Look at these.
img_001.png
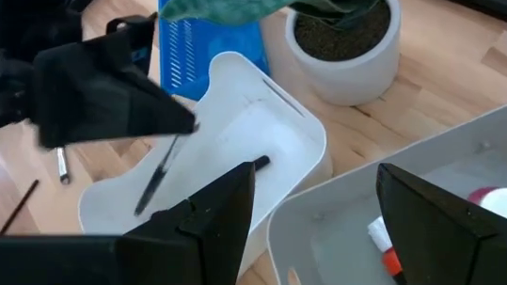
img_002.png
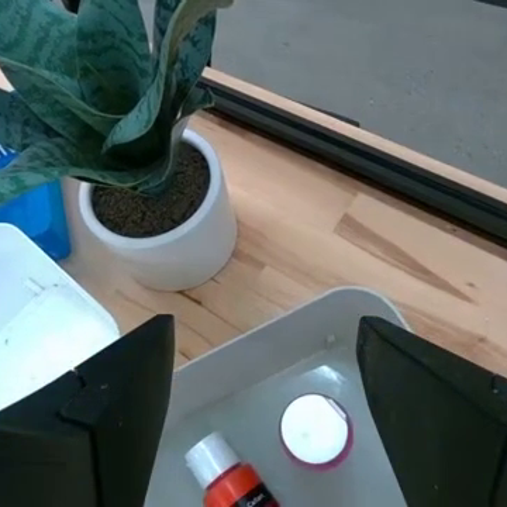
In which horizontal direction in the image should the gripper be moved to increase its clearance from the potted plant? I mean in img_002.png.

Right.

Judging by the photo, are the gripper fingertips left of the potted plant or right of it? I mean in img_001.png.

Left.

